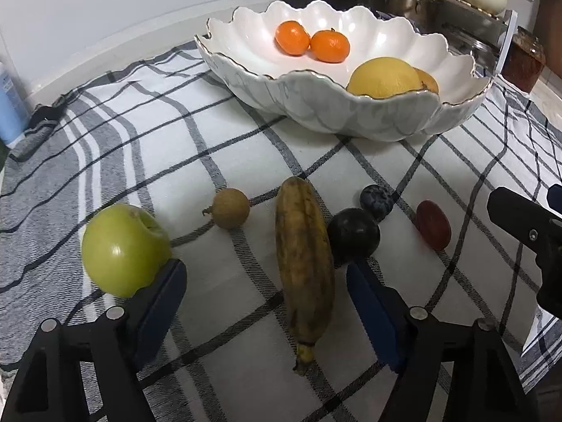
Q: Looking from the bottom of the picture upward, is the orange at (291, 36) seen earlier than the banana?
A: no
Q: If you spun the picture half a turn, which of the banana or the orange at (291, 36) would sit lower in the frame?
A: the orange
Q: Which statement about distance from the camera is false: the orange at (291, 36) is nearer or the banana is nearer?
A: the orange is nearer
